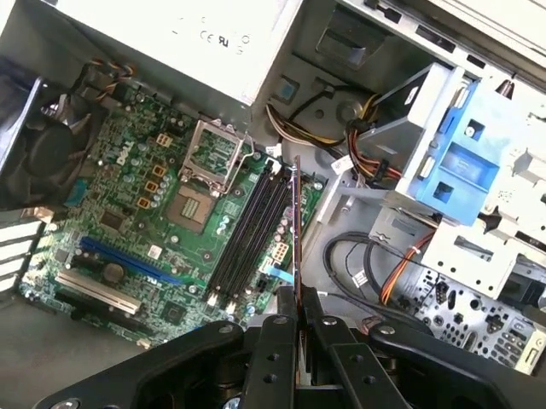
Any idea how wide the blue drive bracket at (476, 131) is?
4.4 centimetres
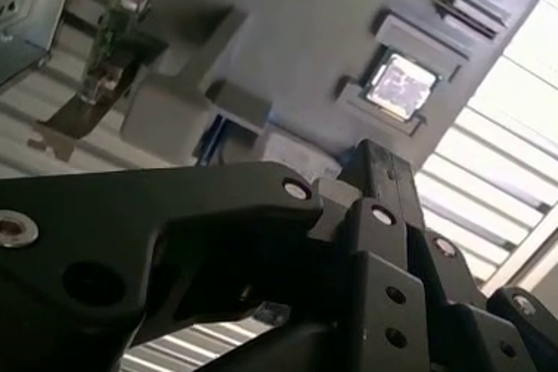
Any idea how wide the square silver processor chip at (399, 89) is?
3.5 centimetres
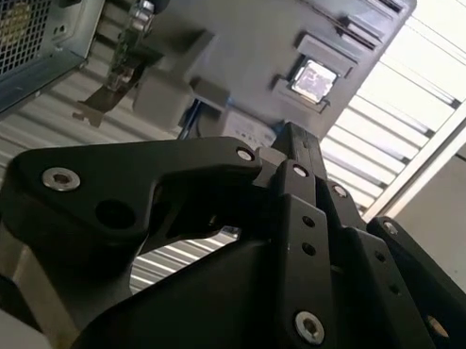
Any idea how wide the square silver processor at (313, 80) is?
3.4 centimetres
